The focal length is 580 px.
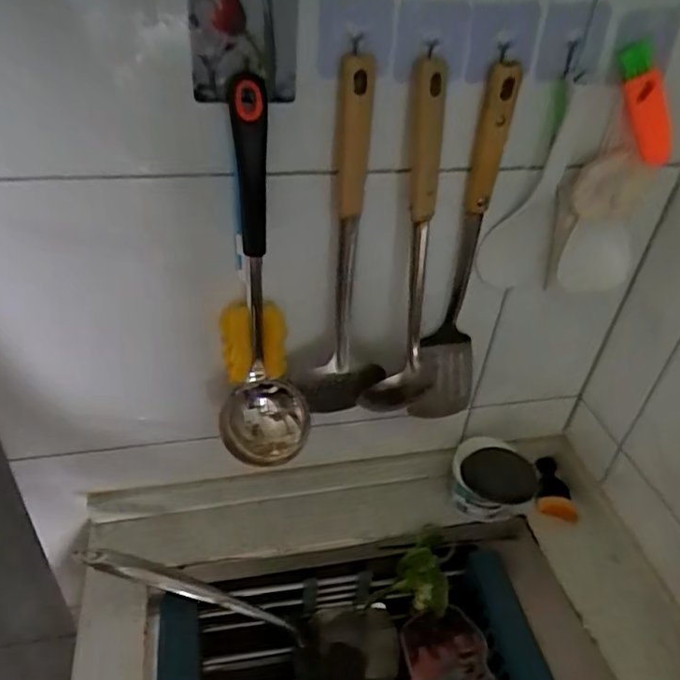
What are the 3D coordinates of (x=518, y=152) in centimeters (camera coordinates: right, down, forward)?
(15.4, -16.1, 50.8)

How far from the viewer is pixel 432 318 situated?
601 millimetres

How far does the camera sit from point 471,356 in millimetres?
657

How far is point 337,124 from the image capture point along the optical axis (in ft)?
1.494

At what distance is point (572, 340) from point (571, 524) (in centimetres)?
23.5

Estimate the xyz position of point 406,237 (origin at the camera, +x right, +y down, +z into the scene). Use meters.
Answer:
(0.059, -0.091, 0.519)

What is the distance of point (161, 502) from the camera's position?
2.197 ft

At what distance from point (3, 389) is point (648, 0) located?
0.655 m

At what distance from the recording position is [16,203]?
0.431m

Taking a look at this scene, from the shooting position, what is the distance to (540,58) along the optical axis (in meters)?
0.467

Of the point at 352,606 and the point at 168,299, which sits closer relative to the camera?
the point at 168,299

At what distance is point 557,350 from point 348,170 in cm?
34.9

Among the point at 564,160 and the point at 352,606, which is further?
the point at 352,606

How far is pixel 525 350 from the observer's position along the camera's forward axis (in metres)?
0.668

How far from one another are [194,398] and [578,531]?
48.8 centimetres

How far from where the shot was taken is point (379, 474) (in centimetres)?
74.4

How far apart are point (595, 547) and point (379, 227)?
477 mm

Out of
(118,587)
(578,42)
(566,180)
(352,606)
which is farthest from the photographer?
(352,606)

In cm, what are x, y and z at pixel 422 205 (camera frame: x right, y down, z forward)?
(6.9, -11.2, 48.9)

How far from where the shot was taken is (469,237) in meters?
0.550

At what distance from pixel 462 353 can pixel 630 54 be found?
1.031 feet

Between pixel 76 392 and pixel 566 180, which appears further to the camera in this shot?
pixel 76 392

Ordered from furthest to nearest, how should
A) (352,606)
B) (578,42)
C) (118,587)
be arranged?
(352,606), (118,587), (578,42)
